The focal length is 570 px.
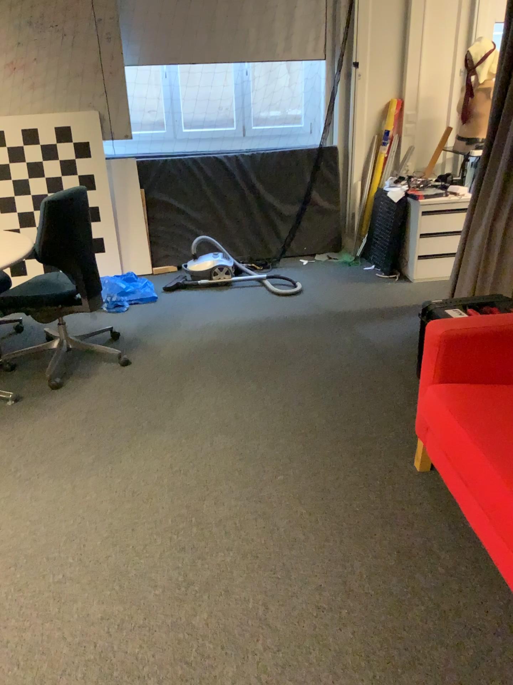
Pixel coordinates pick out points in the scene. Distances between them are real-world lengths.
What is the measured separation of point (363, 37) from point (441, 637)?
4.28 metres

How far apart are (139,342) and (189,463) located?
1.27m

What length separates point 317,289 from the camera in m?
4.23

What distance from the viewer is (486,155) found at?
10.3ft

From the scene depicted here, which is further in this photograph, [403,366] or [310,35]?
[310,35]

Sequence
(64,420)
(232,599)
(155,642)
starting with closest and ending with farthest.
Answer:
(155,642) < (232,599) < (64,420)

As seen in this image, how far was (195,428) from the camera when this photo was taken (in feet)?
8.57

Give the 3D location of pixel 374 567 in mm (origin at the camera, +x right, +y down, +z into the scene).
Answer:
(382, 747, 1833)

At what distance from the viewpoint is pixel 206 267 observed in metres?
4.40

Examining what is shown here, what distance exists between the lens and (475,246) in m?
3.31

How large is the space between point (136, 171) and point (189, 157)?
463 mm

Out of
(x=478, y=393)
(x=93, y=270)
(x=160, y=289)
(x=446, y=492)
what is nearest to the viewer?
(x=478, y=393)

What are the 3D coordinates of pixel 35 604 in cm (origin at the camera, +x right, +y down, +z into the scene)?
(-68, 83, 175)

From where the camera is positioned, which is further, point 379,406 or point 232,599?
point 379,406

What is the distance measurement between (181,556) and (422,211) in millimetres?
3130

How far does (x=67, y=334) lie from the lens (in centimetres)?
353

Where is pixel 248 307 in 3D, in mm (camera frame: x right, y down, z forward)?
(-48, -188, 3926)

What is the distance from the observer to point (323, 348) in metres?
3.32

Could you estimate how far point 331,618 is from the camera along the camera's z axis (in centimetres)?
167

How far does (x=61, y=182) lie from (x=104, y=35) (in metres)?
1.11

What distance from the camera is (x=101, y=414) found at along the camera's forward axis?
8.95ft

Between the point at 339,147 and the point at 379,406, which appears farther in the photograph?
the point at 339,147

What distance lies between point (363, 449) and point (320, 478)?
0.89 ft
